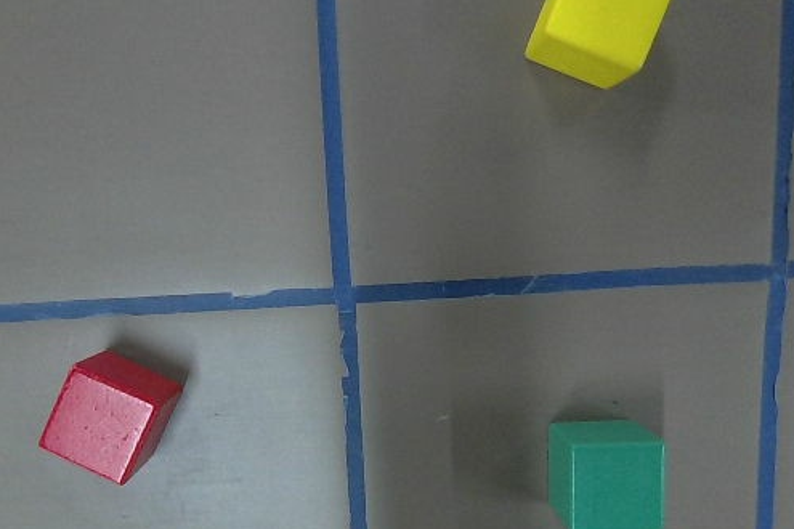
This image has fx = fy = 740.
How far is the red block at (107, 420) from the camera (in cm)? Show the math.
Real span ~ 6.4 cm
Edges: (86, 467), (134, 362)
Apparent span = sqrt((134 - 86)**2 + (467 - 362)**2) = 115 px
Depth = focal length * real span / apparent span = 740 * 6.4 / 115 = 41.2 cm
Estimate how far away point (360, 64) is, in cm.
39.4
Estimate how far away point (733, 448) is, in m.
0.43
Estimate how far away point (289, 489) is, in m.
0.44
